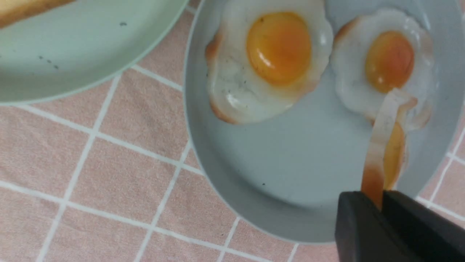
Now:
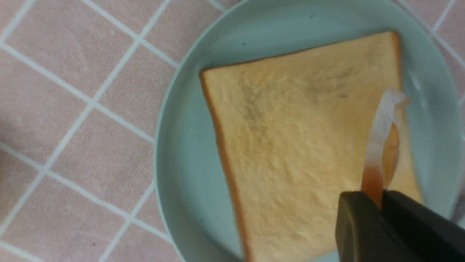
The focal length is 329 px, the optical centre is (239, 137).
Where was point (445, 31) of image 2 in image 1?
out of view
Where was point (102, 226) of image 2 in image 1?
out of view
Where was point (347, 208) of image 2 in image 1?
on the gripper
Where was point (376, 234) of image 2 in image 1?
on the gripper
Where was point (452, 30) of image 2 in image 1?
out of view
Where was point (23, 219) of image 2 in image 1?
out of view
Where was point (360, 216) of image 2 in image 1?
on the gripper
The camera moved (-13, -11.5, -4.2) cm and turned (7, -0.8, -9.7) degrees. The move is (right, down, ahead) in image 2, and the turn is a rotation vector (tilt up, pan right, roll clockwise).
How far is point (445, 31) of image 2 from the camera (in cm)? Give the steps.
Match in image 1: out of view, so can't triangulate
Depth ≈ 22.4 cm
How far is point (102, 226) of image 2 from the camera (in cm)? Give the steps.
Match in image 1: out of view, so can't triangulate
Depth ≈ 16.9 cm
